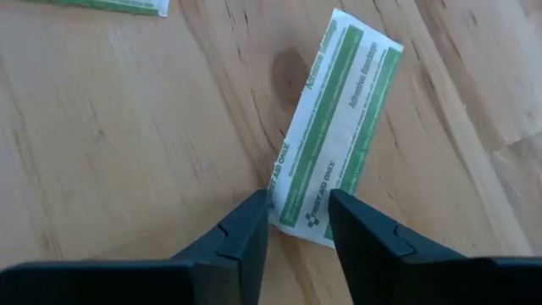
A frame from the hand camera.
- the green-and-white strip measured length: 3.3 inches
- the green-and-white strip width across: 1.2 inches
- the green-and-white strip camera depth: 4.0 inches
